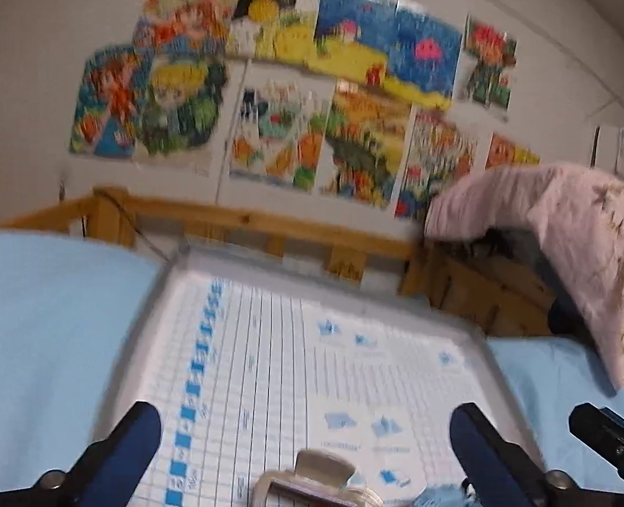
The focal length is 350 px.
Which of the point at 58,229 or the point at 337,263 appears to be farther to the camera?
the point at 337,263

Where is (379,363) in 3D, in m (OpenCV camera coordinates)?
(0.064, 0.102, 0.314)

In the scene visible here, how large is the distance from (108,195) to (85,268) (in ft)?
2.555

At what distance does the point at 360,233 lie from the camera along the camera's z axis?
112.3 centimetres

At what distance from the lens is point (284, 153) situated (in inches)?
41.27

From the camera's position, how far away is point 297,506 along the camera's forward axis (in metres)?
0.170

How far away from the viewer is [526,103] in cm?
110.7

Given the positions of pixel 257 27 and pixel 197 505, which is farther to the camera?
pixel 257 27

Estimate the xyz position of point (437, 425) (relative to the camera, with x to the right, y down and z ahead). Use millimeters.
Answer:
(113, 149, 270)

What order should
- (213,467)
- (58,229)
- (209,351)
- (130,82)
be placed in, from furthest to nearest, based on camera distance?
(130,82)
(58,229)
(209,351)
(213,467)

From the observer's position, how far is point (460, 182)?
1.009 m

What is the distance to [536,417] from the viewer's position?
31.2cm

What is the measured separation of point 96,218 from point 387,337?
0.919 metres

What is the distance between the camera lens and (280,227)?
1055 mm

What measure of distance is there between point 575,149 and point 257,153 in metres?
1.346

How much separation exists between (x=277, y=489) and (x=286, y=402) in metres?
0.078

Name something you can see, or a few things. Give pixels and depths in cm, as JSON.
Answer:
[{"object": "pink blanket", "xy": [596, 246], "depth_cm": 47.5}, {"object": "wooden bed rail", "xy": [255, 229], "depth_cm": 103.2}, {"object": "grey tray", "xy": [141, 354], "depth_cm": 21.3}]

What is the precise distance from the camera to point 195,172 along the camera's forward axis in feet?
3.350
